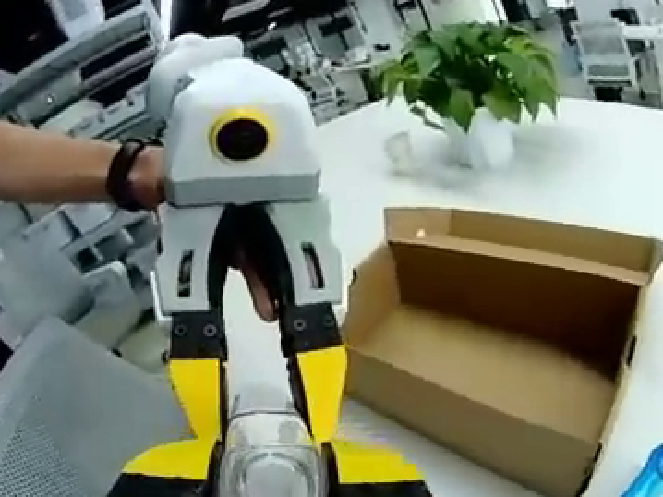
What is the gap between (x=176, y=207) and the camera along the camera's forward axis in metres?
0.18

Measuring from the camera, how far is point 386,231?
45.6 cm

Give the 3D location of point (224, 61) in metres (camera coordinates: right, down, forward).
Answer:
(-0.050, -0.092, 0.171)

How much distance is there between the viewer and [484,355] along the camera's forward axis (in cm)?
36.5

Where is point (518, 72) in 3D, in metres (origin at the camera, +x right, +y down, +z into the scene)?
(0.348, -0.313, 0.601)

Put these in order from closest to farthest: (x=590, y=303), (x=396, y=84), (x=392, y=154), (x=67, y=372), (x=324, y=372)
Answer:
(x=324, y=372) → (x=67, y=372) → (x=590, y=303) → (x=396, y=84) → (x=392, y=154)

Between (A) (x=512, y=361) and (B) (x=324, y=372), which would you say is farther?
(A) (x=512, y=361)

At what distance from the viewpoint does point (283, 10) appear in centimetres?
519.7

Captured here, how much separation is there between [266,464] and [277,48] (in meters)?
6.26

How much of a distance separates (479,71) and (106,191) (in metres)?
0.64

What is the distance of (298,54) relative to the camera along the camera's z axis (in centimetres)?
551.3

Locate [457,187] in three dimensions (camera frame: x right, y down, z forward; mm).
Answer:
(245, -117, 724)

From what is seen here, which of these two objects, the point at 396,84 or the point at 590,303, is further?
the point at 396,84

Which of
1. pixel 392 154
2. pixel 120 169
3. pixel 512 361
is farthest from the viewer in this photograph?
pixel 392 154

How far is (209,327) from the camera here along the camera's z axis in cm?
15.3

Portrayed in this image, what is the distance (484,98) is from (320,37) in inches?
222.31

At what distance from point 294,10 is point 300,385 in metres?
6.31

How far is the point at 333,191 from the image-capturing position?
3.059 feet

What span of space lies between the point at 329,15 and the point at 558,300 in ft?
20.07

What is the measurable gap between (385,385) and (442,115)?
0.56m

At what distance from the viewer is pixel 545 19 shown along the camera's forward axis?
4.24 m

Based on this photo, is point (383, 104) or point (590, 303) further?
point (383, 104)

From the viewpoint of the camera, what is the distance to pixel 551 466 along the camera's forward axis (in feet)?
0.67
